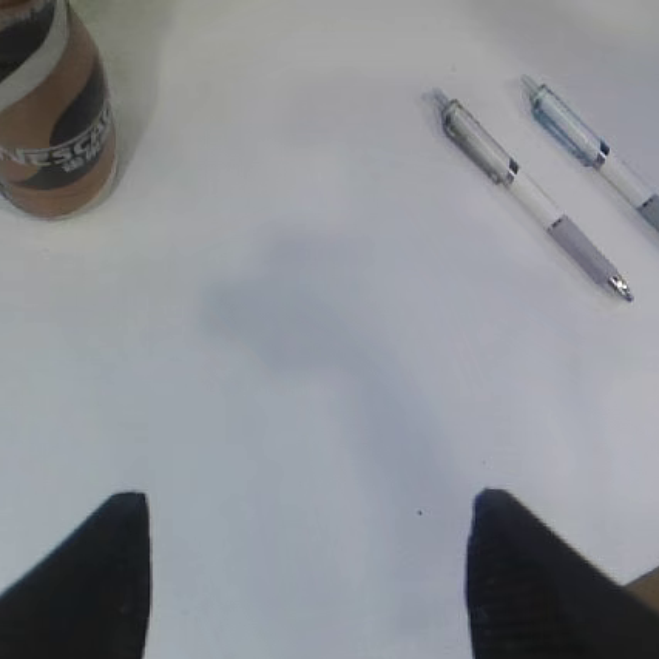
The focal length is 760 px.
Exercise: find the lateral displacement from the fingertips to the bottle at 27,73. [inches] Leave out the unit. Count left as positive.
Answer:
+3.7
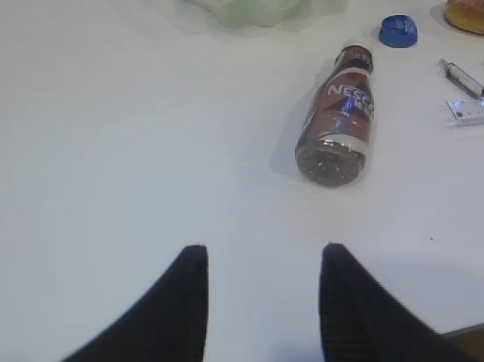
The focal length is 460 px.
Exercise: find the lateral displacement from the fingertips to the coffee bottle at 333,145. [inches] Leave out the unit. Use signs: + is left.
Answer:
-2.2
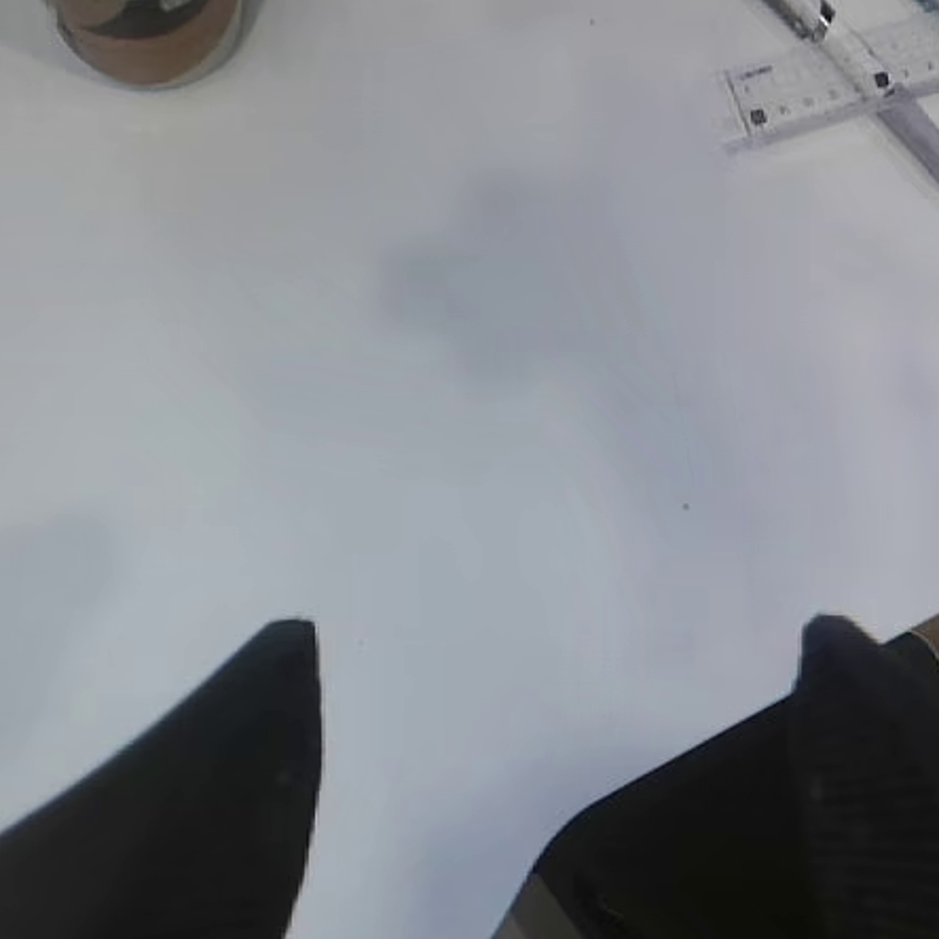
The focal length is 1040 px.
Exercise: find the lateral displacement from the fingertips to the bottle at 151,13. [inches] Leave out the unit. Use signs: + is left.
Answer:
+4.3
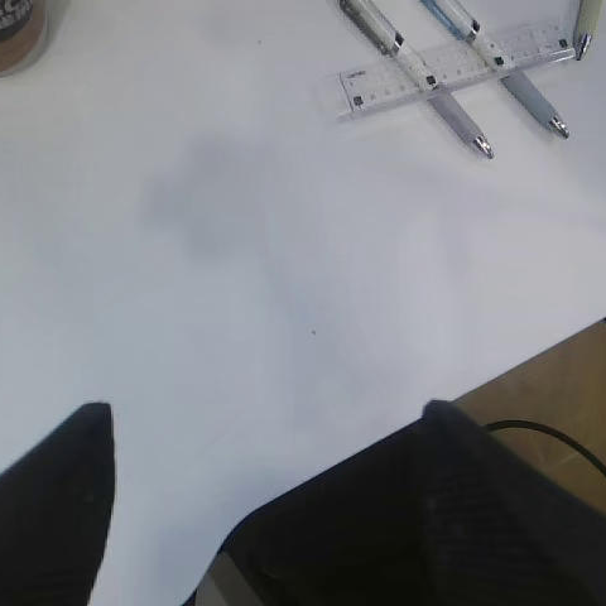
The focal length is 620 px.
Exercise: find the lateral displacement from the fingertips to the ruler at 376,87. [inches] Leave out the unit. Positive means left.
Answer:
-2.7
